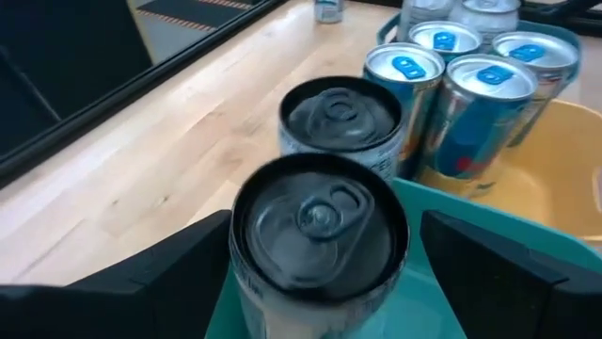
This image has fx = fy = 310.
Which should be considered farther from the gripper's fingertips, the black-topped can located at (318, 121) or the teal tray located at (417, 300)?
the teal tray

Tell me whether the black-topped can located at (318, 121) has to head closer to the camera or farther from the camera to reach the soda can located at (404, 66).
farther

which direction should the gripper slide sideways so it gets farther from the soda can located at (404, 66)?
left

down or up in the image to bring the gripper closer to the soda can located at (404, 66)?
up

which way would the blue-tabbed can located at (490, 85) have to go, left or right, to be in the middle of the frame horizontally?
left

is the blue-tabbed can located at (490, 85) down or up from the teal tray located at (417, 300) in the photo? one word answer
up

